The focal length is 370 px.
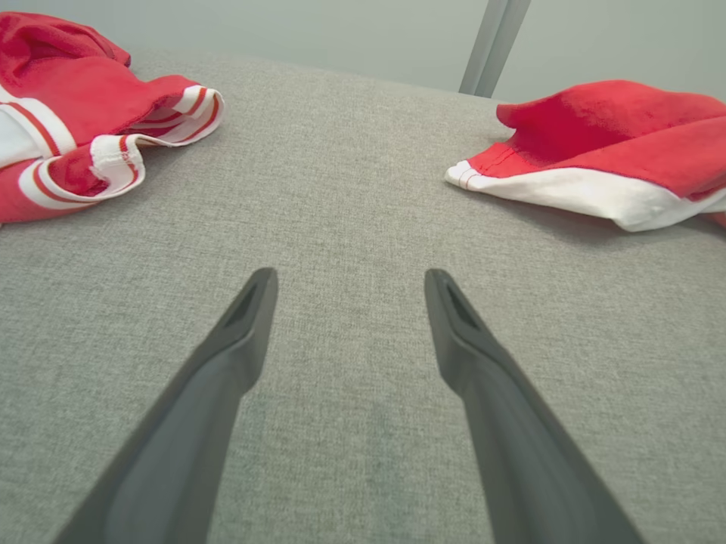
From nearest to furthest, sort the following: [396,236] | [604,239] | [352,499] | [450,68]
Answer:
1. [352,499]
2. [396,236]
3. [604,239]
4. [450,68]

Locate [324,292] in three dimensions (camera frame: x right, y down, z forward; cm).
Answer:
(-1.7, 0.9, 16.4)

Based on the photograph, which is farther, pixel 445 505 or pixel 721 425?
pixel 721 425

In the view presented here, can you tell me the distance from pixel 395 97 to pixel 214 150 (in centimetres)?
17.7

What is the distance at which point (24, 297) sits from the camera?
0.448ft

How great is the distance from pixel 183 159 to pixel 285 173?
0.193 feet

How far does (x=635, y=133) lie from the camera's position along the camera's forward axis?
227 mm

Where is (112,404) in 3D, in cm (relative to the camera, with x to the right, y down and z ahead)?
(-8.6, 4.6, 12.2)

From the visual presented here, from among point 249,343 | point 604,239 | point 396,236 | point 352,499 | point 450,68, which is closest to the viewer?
point 249,343

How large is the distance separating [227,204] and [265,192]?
2.2cm

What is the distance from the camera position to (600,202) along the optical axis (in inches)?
8.09

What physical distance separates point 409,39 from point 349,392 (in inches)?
26.30

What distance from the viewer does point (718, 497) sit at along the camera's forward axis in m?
0.14

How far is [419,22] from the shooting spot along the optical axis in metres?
0.61

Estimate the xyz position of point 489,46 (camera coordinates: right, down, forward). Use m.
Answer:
(0.225, -0.400, 0.647)

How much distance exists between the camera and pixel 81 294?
0.14 m

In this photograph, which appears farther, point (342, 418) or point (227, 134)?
point (227, 134)

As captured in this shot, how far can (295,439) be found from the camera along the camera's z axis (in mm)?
127

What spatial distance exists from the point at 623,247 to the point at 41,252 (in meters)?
0.30

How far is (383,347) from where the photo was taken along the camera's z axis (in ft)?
0.50

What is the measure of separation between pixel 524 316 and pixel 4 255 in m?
0.23

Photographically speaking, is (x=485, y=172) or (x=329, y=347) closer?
(x=329, y=347)

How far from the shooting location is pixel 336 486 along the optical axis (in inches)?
4.78
